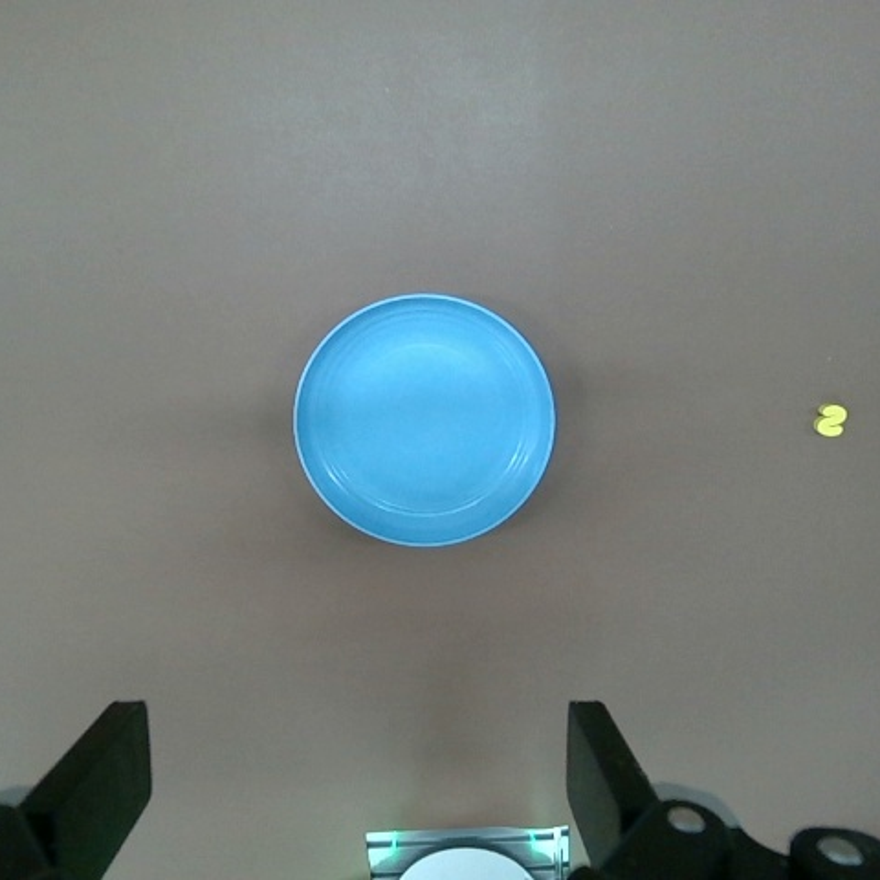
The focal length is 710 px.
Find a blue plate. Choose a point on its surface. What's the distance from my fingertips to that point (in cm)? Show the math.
Where the fingertips would meet: pixel (360, 716), depth: about 16.4 cm
Blue plate: pixel (426, 402), depth: about 55.1 cm
Ahead = object depth - fingertip depth = 55.1 - 16.4 = 38.7 cm
Right of the fingertips: about 2.6 cm
Down from the fingertips: about -9.8 cm
Distance = sqrt(ahead^2 + right^2 + down^2) = sqrt(38.7^2 + 2.6^2 + (-9.8)^2) = 40.0 cm
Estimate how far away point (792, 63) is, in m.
0.484
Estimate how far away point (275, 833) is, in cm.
67.9
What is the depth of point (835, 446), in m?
0.559
